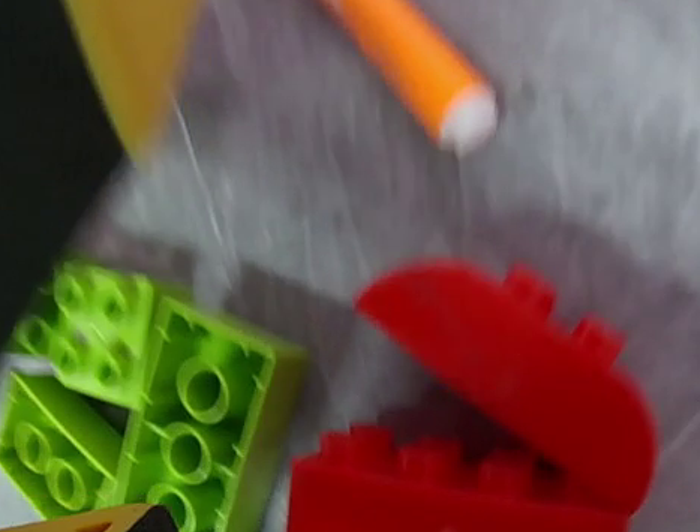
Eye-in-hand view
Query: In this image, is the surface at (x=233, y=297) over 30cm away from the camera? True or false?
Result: False.
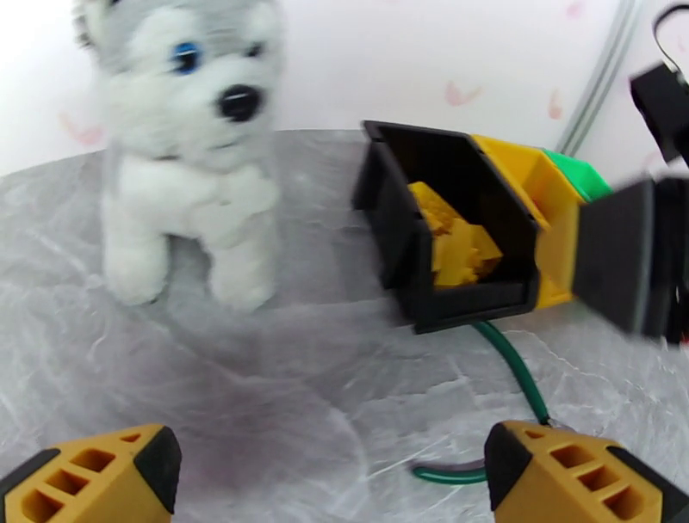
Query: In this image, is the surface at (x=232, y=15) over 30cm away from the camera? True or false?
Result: False.
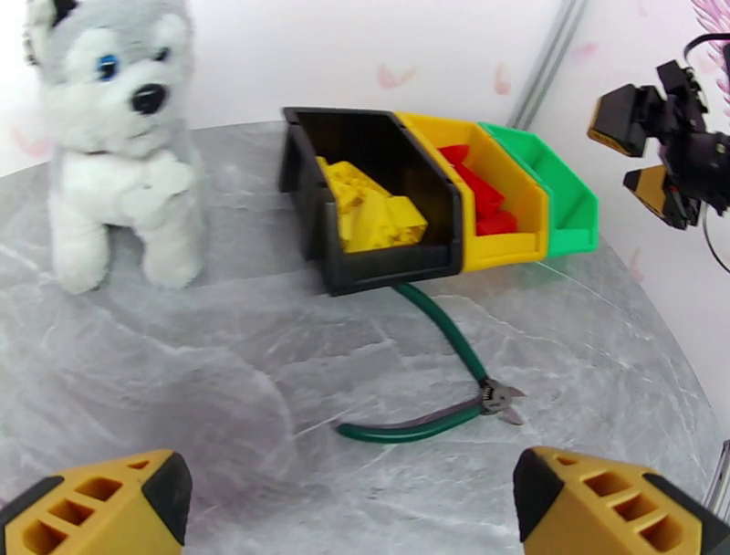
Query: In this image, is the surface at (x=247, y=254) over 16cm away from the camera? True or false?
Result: True.
